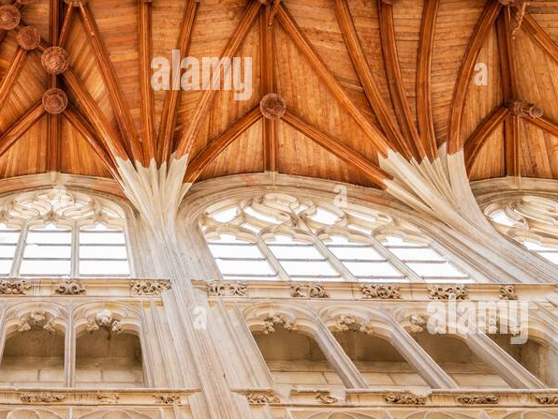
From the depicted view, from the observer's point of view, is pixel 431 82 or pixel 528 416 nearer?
pixel 528 416

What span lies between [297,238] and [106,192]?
16.3 feet

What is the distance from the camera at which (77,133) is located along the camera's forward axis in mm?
15792

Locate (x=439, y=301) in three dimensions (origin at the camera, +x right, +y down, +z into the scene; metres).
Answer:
(2.42, 1.36, 10.63)

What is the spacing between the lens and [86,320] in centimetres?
924

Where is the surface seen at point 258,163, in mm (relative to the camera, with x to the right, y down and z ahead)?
(-549, -1206, 16678)

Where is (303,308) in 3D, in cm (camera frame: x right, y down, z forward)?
(33, 144, 1002)

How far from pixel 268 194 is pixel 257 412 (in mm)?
8446

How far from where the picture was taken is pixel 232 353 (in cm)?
858

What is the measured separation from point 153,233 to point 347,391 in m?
5.89

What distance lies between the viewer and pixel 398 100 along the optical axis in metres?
16.7

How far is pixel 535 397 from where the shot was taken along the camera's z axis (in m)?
8.36

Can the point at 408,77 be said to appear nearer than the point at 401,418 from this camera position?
No

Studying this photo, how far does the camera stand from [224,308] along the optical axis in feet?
32.1

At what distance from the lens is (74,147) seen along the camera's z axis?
52.0 ft

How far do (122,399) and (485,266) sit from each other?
703 cm

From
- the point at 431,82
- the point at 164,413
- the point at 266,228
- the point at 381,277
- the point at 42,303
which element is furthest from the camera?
the point at 431,82

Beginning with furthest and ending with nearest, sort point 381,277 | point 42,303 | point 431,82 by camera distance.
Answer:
point 431,82
point 381,277
point 42,303

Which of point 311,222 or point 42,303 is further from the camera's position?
point 311,222

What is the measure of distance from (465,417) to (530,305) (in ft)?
11.1

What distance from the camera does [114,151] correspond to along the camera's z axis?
1501 cm

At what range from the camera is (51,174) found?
607 inches

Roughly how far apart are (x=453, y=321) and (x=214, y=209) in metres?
6.15
